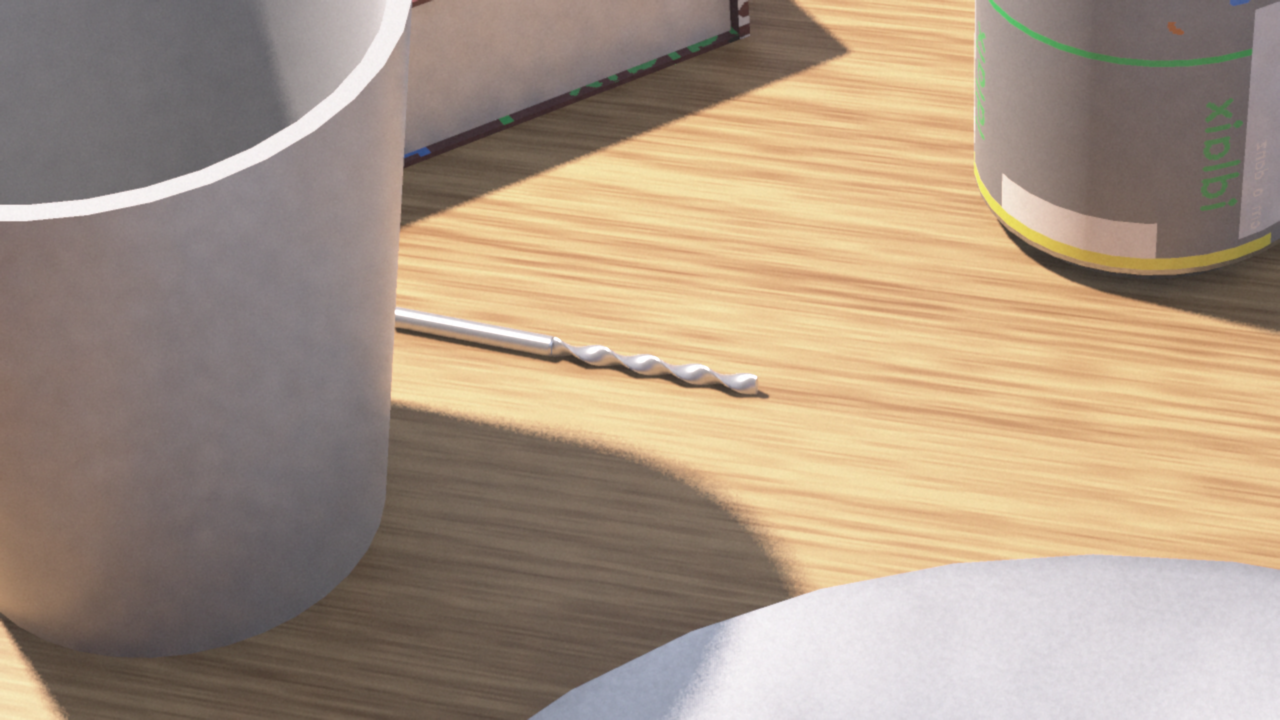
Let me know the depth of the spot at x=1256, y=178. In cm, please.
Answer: Measured from the camera, the spot at x=1256, y=178 is 47.3 cm away.
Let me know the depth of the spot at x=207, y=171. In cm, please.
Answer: Measured from the camera, the spot at x=207, y=171 is 37.9 cm away.
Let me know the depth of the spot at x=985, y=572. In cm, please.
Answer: Measured from the camera, the spot at x=985, y=572 is 42.0 cm away.
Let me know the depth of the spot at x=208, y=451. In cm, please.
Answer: Measured from the camera, the spot at x=208, y=451 is 41.0 cm away.
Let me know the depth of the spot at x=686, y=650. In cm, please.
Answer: Measured from the camera, the spot at x=686, y=650 is 41.2 cm away.
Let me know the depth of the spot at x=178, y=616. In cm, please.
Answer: Measured from the camera, the spot at x=178, y=616 is 43.2 cm away.
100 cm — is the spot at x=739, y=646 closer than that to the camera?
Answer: yep
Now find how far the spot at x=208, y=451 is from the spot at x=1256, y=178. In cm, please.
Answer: The distance separating the spot at x=1256, y=178 and the spot at x=208, y=451 is roughly 16.1 cm.
